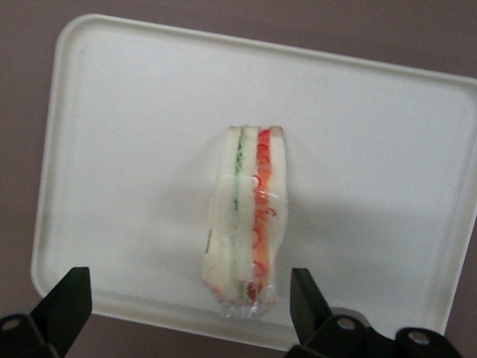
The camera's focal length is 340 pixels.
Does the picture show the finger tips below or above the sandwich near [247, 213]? Below
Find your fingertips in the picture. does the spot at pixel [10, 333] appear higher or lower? Lower
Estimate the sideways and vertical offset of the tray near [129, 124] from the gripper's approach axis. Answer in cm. Left: 6.7 centimeters, then up: 6.3 centimeters
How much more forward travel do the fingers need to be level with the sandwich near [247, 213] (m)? Around 0.081 meters
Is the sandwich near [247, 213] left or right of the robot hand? Right
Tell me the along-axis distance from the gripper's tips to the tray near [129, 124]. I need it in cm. Around 15.4 centimeters
